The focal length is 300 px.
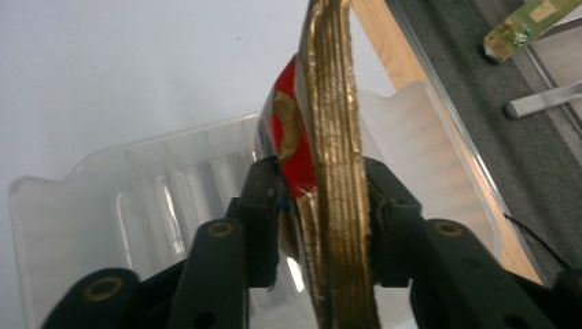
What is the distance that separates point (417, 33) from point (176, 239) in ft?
4.144

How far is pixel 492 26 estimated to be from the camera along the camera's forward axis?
1.255 meters

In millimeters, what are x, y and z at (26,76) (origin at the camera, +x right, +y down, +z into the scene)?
(-215, -72, 241)

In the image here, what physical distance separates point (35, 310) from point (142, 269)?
0.310 ft

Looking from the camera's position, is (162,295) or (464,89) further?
(464,89)

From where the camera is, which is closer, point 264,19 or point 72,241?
point 72,241

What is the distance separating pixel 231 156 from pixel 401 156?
13.4 cm

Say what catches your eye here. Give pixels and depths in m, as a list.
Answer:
- packet (334,170): 0.055 m

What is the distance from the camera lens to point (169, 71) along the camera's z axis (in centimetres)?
26.4

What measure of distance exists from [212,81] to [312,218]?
0.765 feet

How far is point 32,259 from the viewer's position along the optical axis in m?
0.131

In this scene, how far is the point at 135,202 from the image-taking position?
0.230 meters

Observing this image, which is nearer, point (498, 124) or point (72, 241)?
point (72, 241)

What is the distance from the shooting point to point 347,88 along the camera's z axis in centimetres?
5.4

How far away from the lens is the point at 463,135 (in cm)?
108.4

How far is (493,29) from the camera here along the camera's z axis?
49.25 inches

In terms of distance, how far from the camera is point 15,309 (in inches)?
7.88

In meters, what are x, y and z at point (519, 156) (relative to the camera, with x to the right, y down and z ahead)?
(0.850, -0.027, 1.098)
